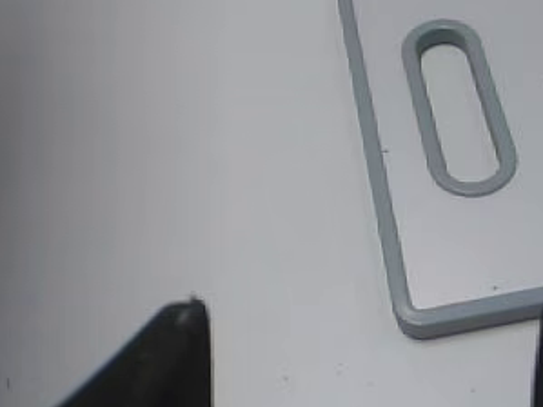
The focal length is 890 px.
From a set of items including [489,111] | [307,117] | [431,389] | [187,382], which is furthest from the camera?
[307,117]

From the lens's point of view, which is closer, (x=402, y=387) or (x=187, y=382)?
(x=187, y=382)

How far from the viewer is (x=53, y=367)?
38.5 cm

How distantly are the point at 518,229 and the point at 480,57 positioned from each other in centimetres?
9.9

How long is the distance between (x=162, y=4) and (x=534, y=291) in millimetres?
262

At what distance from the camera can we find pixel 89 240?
1.367 ft

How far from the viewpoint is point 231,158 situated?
0.42 metres

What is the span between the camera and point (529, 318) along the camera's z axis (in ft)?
1.14

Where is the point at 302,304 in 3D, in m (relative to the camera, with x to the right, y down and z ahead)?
(0.013, 0.041, 0.374)

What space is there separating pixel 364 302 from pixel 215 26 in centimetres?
18.6

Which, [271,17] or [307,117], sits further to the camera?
[271,17]

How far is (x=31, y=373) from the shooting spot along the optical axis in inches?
15.22

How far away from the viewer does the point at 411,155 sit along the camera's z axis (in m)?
0.40

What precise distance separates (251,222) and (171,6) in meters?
0.15

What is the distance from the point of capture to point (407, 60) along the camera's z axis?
42.9cm

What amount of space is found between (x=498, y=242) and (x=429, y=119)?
7.3 centimetres

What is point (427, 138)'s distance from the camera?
40.0 cm

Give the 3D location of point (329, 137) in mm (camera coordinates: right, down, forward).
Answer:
(27, -31, 419)

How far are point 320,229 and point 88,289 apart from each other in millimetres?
104

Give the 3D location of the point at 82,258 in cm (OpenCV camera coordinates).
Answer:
(-8.4, 2.4, 41.2)

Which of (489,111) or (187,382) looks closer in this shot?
(187,382)

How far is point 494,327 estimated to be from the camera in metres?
0.35

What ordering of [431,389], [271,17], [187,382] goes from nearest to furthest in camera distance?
[187,382] → [431,389] → [271,17]
